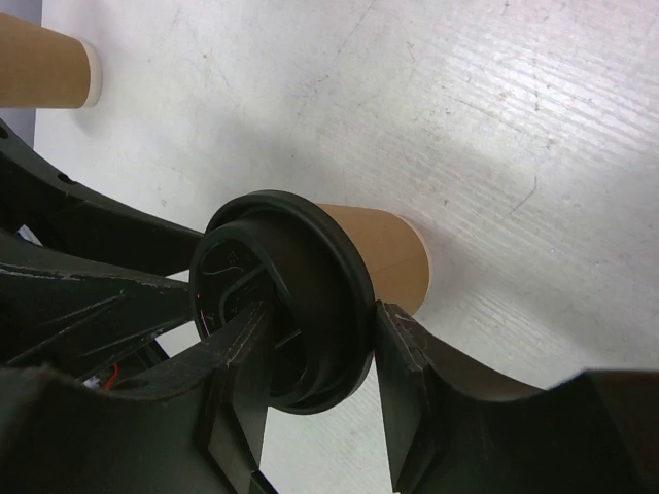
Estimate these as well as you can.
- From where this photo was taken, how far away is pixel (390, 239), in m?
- around 0.178 metres
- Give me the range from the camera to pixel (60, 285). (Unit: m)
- around 0.154 metres
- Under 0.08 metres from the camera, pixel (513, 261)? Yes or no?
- no
